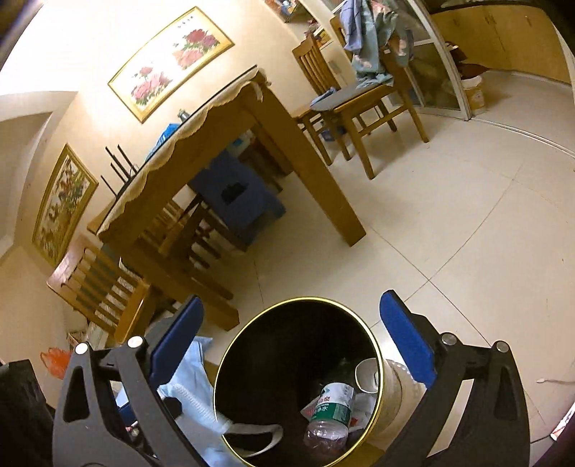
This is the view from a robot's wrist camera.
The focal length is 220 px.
Question: I'd like the distance from the camera to point (x=141, y=116). Measure in metres. Round it.
Answer: ~1.6m

Question: Point (x=363, y=147) is how far from the camera in metres? Round it.
Answer: ~1.0m

Question: What's the range from the camera to point (x=334, y=98) in metres? Round it.
Answer: ~1.1m

Question: Is point (x=253, y=139) more distant from the camera than 0.7m?
Answer: Yes

Question: Order point (x=240, y=114) and point (x=212, y=272) by distance to the camera: which is closest?
Answer: Point (x=240, y=114)

Question: What is the depth value of point (x=244, y=237) in metres? Round it.
Answer: ~1.5m

